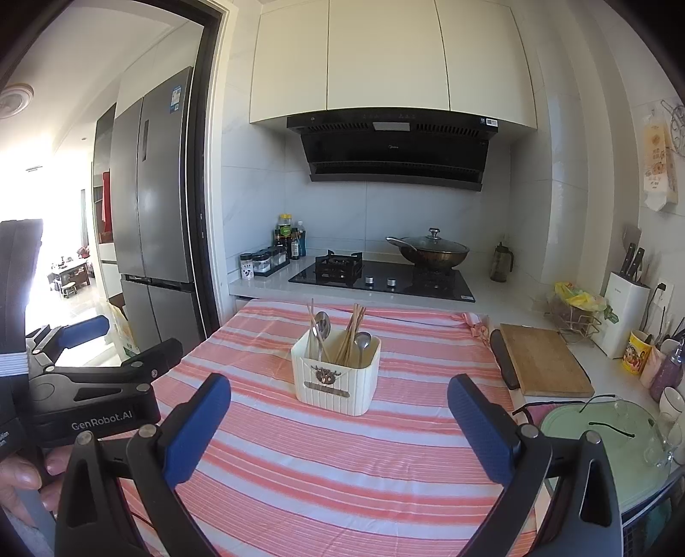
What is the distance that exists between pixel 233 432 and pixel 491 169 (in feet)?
4.906

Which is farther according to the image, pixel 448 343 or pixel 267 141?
pixel 267 141

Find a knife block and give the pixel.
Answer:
[623, 312]

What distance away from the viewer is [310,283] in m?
1.055

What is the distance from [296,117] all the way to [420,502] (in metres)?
1.281

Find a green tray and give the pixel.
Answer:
(608,446)

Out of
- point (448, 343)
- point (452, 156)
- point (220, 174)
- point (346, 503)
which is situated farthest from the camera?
point (452, 156)

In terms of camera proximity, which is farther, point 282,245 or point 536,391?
point 282,245

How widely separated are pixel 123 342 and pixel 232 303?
1.492 m

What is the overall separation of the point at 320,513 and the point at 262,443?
176 mm

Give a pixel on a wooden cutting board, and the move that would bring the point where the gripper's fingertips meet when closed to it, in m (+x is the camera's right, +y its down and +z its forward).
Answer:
(542, 362), offset (0.499, 0.124, 0.357)

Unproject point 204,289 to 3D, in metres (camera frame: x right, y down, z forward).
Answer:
(-0.570, -0.028, 1.019)

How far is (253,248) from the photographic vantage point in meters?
1.204

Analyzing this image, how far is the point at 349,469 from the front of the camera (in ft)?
1.218

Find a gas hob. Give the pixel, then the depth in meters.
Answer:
(381, 278), 1.099 meters

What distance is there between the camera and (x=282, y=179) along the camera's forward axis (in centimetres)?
137.5

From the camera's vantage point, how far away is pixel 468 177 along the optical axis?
1054 millimetres

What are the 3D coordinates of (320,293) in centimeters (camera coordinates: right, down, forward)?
(-6.2, -1.0, 95.7)

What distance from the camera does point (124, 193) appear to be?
1039 mm

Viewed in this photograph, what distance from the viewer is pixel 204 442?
8.5 centimetres

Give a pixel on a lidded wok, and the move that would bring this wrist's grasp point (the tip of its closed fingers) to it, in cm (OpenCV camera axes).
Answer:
[433,250], offset (35.7, -20.8, 80.9)

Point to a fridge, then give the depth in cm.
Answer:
[159,205], 96.9 cm

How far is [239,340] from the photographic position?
0.745 m
